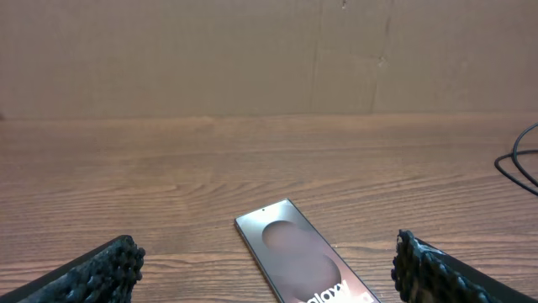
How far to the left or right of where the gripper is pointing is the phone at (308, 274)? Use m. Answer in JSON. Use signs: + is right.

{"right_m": 0.039}

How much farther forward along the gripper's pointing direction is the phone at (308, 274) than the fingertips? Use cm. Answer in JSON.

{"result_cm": 11.5}

